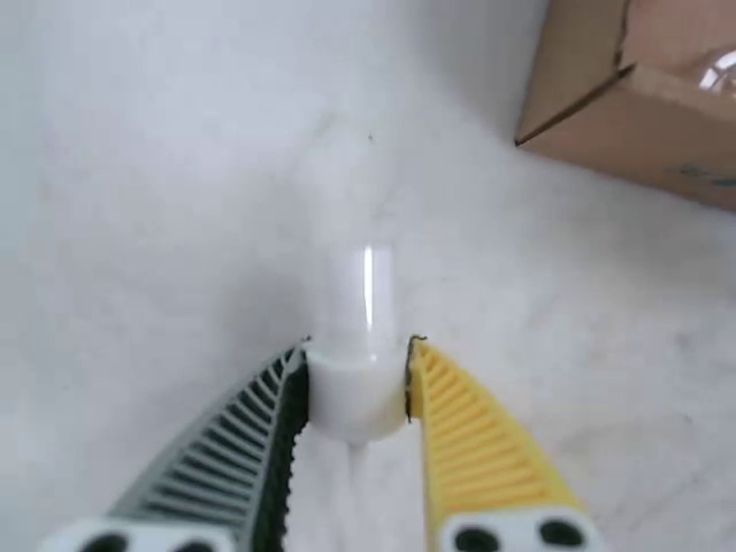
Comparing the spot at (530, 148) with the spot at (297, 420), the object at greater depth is the spot at (530, 148).
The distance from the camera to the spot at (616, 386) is 16.0cm.
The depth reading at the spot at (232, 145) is 15.2cm.
